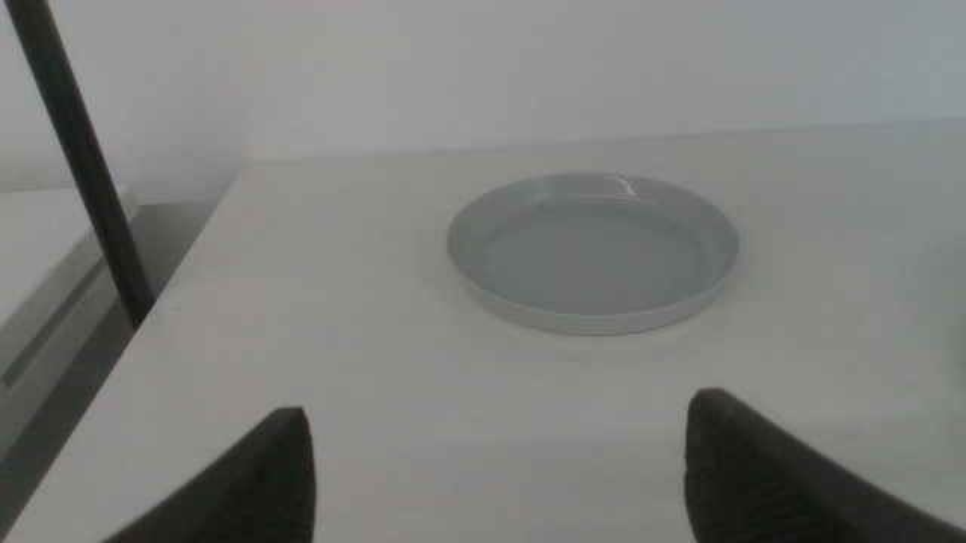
Q1. Side of the dark slanted pole at pixel [76, 151] with respect to the end effector: left or right?
[A] right [B] left
A1. B

Q2. Find the left/right offset of the grey-blue bowl at pixel [593, 249] relative to the tips of the gripper.
[A] 7 centimeters right [B] 7 centimeters left
A2. A

Q3. The dark slanted pole at pixel [76, 151] — how far ahead of the fingertips along the approach axis?
[A] 15 centimeters [B] 29 centimeters
A3. B

Q4. What's the camera depth reading for the grey-blue bowl at pixel [593, 249]?
[A] 32 centimeters [B] 47 centimeters
A4. B

